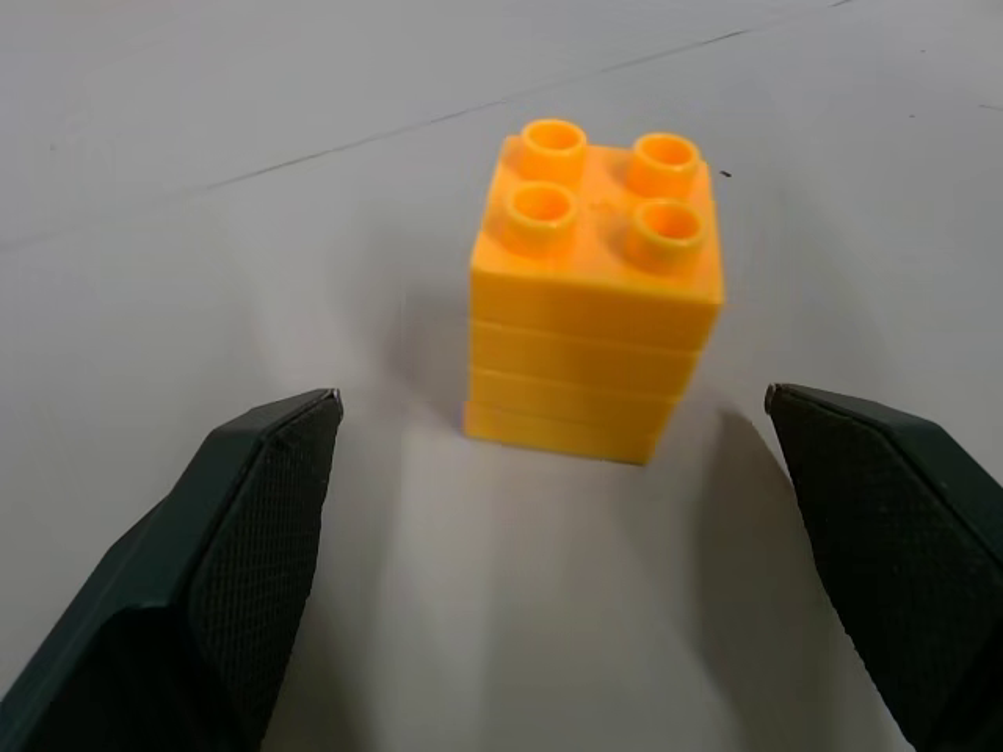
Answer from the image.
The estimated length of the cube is 4.8 cm.
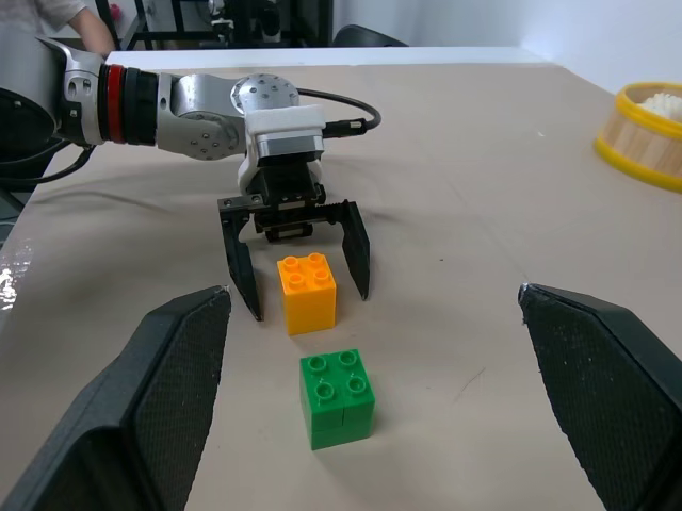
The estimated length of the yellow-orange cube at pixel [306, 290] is 4.9 cm.
